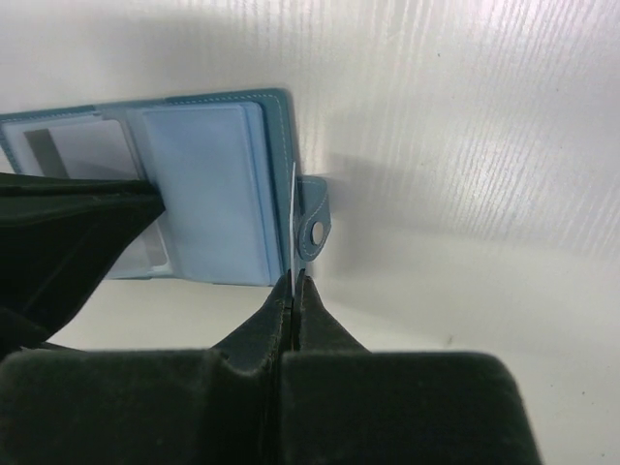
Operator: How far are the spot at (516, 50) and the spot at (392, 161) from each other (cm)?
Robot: Approx. 6.4 cm
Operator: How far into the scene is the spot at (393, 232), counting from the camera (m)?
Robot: Approx. 0.193 m
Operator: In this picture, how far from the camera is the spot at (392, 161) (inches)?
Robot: Approx. 7.0 in
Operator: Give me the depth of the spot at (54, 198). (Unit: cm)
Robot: Approx. 15.9 cm
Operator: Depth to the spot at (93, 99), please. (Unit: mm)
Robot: Approx. 193 mm
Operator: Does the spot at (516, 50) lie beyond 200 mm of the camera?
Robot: No
